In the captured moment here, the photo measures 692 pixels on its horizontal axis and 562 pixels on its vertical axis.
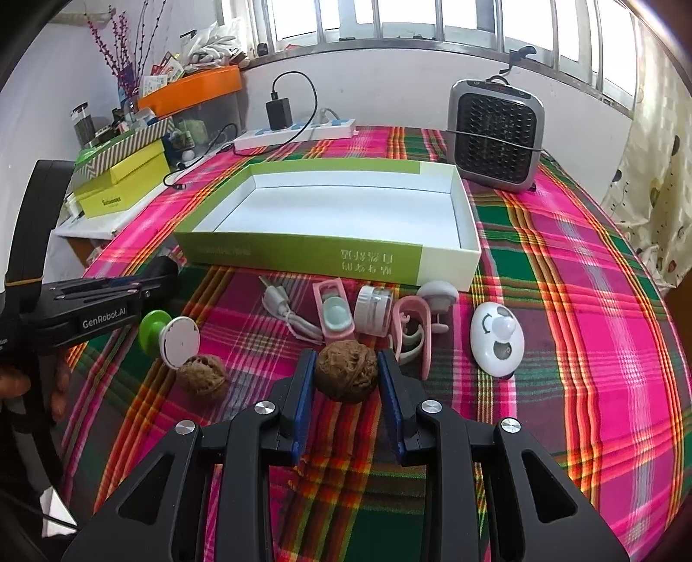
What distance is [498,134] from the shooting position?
0.731 feet

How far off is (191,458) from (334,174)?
0.291 m

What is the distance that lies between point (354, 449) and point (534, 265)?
0.642 ft

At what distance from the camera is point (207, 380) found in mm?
118

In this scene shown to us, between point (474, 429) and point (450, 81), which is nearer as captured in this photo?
point (474, 429)

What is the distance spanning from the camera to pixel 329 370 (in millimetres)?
100

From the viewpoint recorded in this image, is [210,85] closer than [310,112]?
Yes

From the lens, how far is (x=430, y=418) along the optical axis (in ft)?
0.222

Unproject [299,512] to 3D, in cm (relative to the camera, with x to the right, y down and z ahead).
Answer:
(-2.0, 10.2, 8.9)

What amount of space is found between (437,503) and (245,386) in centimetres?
12.5

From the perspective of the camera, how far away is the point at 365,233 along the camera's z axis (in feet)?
0.722

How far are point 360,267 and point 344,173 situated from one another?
6.11 inches

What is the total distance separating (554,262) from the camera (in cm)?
18.2

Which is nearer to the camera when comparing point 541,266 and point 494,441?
point 494,441

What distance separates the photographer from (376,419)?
0.396ft

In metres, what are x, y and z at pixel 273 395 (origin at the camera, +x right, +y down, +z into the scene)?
(-0.023, 0.035, 0.081)

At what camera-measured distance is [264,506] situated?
4.2cm

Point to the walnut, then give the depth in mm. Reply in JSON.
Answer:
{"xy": [344, 375], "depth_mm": 98}
